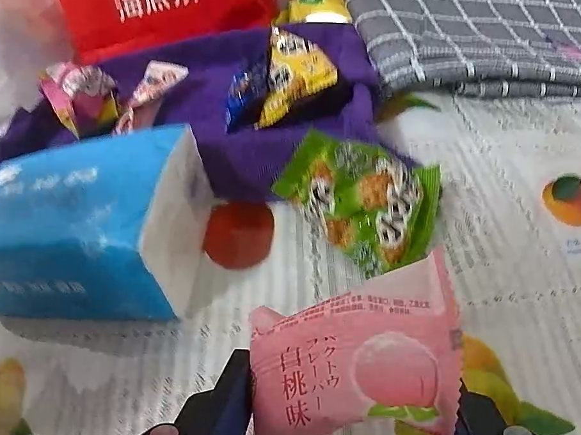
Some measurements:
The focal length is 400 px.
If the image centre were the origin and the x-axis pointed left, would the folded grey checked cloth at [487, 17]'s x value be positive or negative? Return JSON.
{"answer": "negative"}
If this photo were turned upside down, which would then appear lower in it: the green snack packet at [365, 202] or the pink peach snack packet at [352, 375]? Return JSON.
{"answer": "the green snack packet"}
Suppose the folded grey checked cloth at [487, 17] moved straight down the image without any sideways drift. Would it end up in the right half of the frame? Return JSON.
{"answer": "yes"}
